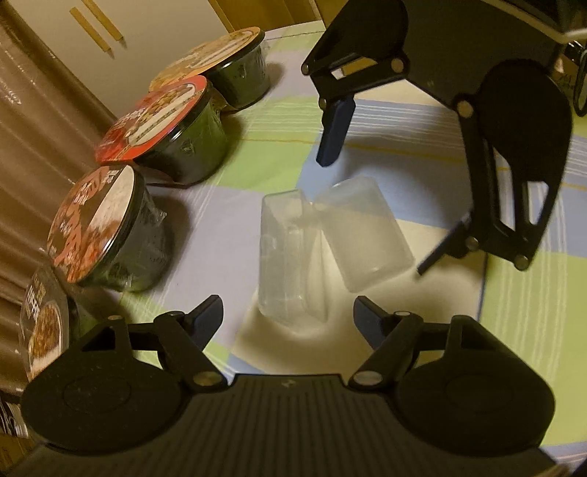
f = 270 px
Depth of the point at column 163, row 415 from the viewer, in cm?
Around 4.5 cm
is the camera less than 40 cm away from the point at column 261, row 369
Yes
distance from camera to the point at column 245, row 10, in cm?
Around 49.2 cm
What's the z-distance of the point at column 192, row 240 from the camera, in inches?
Around 10.3 in
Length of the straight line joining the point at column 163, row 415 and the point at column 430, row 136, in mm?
Around 259 mm
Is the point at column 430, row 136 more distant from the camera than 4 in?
Yes
